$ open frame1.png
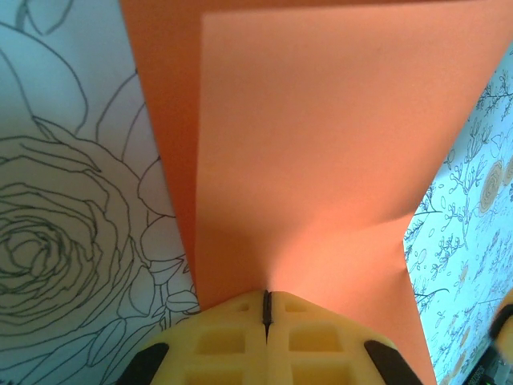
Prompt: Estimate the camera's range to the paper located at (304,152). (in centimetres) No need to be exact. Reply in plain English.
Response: From the lens, the paper located at (304,152) is about 8 cm away.

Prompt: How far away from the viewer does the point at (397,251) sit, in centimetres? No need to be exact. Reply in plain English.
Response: Measured from the camera, the point at (397,251) is 14 cm away.

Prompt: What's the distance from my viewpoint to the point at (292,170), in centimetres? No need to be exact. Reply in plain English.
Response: The camera sees the point at (292,170) at a depth of 8 cm.

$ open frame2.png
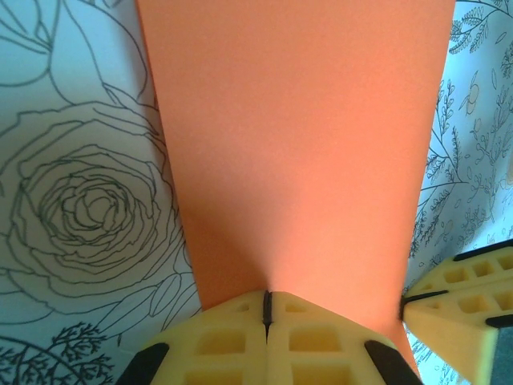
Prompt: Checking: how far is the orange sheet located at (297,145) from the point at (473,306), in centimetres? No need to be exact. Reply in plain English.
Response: The orange sheet located at (297,145) and the point at (473,306) sit about 12 cm from each other.

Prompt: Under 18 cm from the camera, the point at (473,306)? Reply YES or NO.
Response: YES.

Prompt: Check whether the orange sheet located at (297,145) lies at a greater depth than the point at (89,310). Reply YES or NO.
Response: YES.

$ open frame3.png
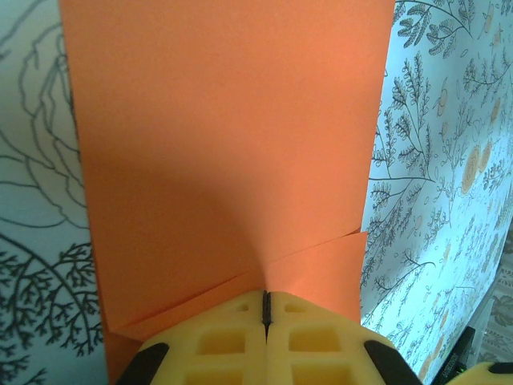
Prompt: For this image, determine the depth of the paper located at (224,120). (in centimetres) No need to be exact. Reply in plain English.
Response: Seen from the camera, the paper located at (224,120) lies at a depth of 7 cm.

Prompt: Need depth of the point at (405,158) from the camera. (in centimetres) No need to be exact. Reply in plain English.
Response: Looking through the camera, the point at (405,158) is about 15 cm away.

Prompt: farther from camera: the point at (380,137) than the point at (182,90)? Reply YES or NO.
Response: YES.

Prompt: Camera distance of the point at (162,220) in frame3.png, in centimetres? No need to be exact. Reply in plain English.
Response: The distance from the camera to the point at (162,220) in frame3.png is 6 cm.

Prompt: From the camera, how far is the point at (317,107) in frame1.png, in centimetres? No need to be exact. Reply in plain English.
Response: The distance from the camera to the point at (317,107) in frame1.png is 8 cm.

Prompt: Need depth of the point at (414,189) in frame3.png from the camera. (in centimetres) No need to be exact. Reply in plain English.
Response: The distance from the camera to the point at (414,189) in frame3.png is 16 cm.

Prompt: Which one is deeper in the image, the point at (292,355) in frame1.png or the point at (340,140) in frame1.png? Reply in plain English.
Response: Between the point at (340,140) in frame1.png and the point at (292,355) in frame1.png, the one lying at greater depth is the point at (340,140) in frame1.png.

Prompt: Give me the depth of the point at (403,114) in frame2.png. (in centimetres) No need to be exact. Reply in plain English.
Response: The camera sees the point at (403,114) in frame2.png at a depth of 11 cm.

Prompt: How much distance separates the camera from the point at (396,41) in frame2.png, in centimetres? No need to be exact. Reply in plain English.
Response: The range from the camera to the point at (396,41) in frame2.png is 10 cm.

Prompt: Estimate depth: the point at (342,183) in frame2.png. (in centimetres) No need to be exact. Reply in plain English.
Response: The distance from the camera to the point at (342,183) in frame2.png is 10 cm.

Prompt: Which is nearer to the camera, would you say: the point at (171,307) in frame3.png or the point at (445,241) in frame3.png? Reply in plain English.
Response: Between the point at (445,241) in frame3.png and the point at (171,307) in frame3.png, the nearer to the camera turns out to be the point at (171,307) in frame3.png.

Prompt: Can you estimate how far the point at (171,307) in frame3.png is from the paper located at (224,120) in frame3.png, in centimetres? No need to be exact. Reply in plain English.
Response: Measured in 3D, the distance from the paper located at (224,120) in frame3.png to the point at (171,307) in frame3.png is 4 cm.

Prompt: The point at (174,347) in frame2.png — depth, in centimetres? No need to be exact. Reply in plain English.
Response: As far as I can tell, the point at (174,347) in frame2.png is 6 cm from the camera.

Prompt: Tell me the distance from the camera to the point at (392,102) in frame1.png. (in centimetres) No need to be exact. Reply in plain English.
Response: The point at (392,102) in frame1.png is at a depth of 10 cm.

